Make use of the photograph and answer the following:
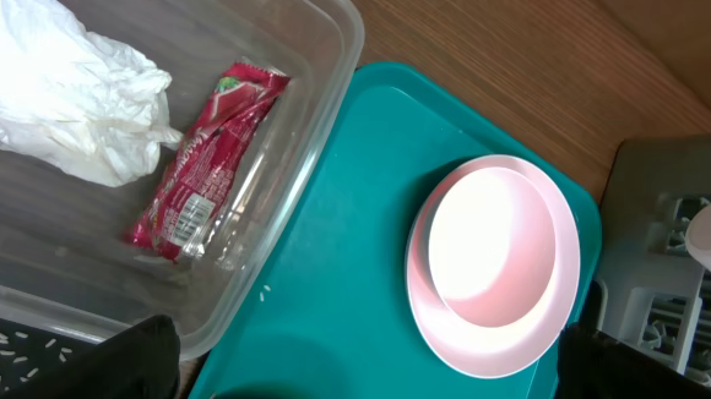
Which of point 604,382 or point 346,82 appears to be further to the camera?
point 346,82

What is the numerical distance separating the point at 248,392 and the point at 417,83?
0.846 feet

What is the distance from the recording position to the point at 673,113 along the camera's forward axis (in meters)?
0.461

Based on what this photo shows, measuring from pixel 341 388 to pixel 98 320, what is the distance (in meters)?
0.191

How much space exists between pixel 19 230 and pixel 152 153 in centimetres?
8.5

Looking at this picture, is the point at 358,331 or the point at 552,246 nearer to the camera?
the point at 358,331

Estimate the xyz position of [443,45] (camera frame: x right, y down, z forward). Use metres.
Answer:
(0.076, -0.133, 0.339)

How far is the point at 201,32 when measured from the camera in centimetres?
26.2

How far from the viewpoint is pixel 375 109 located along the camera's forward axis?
1.021 feet

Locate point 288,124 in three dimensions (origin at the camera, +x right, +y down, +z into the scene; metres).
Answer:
(-0.046, -0.052, 0.278)

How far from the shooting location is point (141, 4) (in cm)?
25.0

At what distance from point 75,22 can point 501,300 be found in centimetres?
33.3

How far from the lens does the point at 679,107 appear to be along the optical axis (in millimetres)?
465

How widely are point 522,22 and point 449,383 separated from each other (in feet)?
1.111

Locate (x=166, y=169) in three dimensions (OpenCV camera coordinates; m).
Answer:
(-0.116, -0.018, 0.248)

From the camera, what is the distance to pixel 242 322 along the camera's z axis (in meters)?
0.270

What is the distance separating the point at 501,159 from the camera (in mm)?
331

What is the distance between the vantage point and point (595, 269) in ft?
1.271

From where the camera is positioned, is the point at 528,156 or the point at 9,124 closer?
the point at 9,124

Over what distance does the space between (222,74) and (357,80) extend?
94 millimetres

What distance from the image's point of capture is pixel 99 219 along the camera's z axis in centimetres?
24.2

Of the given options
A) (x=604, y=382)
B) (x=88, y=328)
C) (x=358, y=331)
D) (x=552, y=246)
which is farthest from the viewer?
(x=552, y=246)

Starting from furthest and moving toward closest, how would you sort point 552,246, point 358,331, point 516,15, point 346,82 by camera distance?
point 516,15, point 552,246, point 358,331, point 346,82
